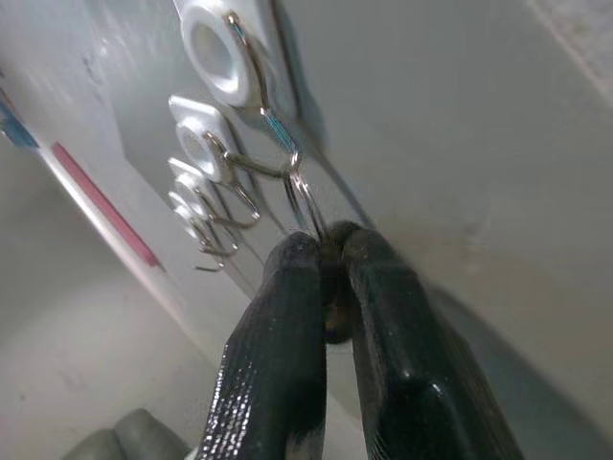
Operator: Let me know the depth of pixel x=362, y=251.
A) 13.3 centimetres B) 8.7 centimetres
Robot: B) 8.7 centimetres
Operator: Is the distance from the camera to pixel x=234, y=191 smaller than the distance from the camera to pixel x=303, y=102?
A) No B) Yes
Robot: A) No
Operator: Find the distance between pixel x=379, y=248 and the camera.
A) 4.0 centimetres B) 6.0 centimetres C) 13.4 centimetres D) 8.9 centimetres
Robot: D) 8.9 centimetres
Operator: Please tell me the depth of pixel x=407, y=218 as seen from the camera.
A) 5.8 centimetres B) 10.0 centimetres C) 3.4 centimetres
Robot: B) 10.0 centimetres
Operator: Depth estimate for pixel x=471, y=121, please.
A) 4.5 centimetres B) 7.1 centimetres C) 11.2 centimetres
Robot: B) 7.1 centimetres
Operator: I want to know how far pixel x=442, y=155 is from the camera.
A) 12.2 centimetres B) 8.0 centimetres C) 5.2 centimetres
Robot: B) 8.0 centimetres
